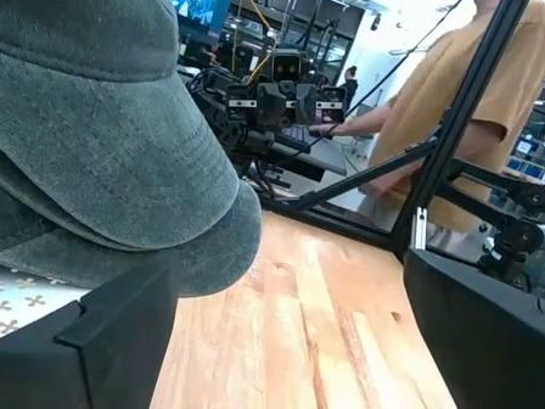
The hat at (46, 45) is on the left or the right of the end effector?
left

how far forward along the gripper's pointing direction is the hat at (46, 45) relative to the finger tips
(in inches) Leave out the unit.
2.0

How much up-down offset separates the hat at (46, 45) from the TCP's approach line in the tool frame in inches?
up 2.3

